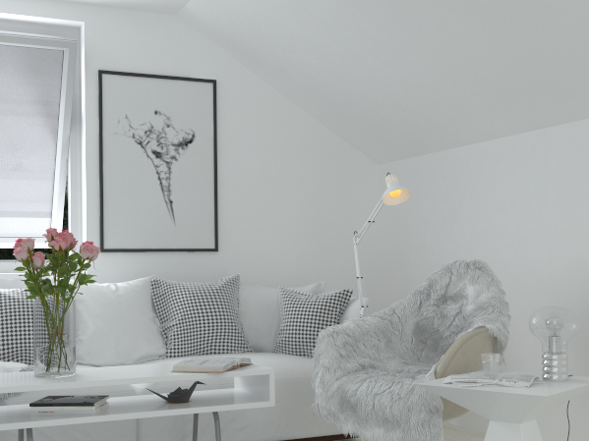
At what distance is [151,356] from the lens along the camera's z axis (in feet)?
15.3

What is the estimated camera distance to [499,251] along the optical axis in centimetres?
468

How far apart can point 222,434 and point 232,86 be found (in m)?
2.28

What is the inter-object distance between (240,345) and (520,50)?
2.19 metres

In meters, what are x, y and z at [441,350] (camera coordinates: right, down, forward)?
(0.67, 0.60, 3.95)

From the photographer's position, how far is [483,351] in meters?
3.56

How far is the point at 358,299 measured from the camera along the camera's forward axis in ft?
15.7

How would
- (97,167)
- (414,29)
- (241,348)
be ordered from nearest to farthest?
1. (414,29)
2. (241,348)
3. (97,167)

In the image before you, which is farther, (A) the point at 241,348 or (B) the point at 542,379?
(A) the point at 241,348

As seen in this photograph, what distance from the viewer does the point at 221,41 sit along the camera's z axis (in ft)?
17.8

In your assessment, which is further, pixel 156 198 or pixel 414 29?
pixel 156 198

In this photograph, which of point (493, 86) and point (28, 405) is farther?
point (493, 86)

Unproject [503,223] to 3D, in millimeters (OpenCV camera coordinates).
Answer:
(1125, 16, 4643)

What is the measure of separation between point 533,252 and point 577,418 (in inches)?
33.9

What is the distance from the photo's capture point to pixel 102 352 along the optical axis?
179 inches

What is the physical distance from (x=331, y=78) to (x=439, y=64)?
0.92 metres

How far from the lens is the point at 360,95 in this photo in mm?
5106

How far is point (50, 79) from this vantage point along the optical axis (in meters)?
5.12

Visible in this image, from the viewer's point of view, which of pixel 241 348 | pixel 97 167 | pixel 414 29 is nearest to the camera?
pixel 414 29

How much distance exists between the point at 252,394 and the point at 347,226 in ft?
7.14

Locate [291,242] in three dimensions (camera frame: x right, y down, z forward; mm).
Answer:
(-18, 141, 5662)

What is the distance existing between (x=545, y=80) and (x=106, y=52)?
262 cm

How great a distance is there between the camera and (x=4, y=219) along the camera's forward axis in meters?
5.42
